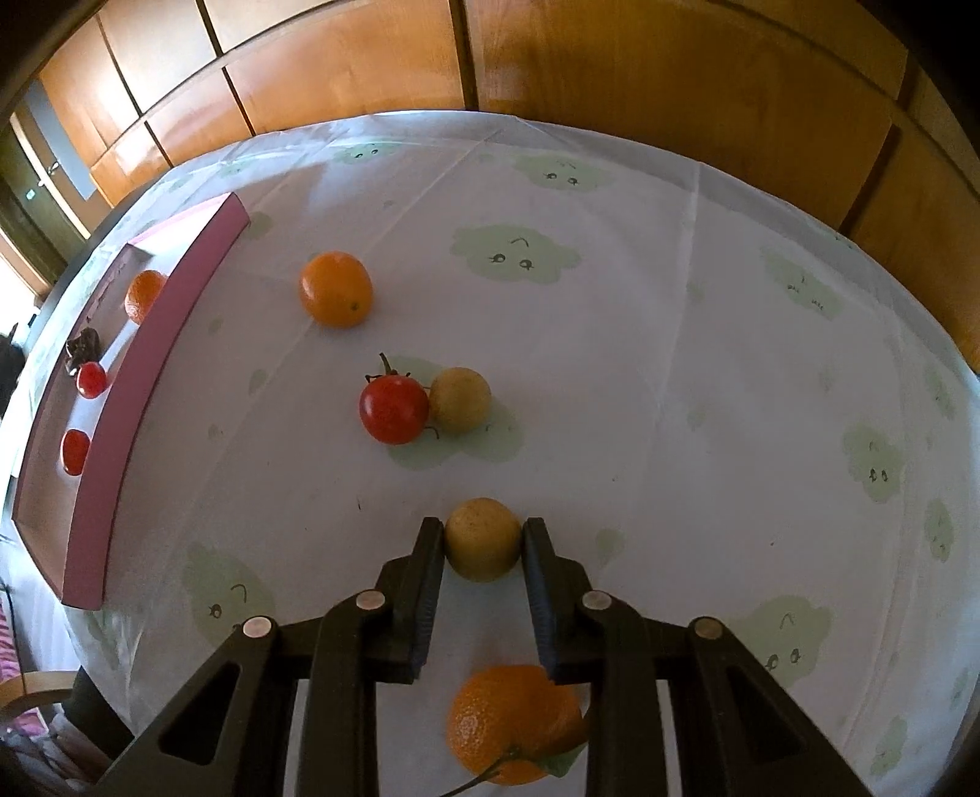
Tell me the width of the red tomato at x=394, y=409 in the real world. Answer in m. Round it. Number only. 0.03
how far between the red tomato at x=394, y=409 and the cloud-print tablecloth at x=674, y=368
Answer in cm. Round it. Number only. 12
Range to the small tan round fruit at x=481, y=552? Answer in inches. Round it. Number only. 4
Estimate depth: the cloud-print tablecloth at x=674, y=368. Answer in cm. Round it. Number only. 15
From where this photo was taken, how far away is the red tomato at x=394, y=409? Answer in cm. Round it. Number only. 13
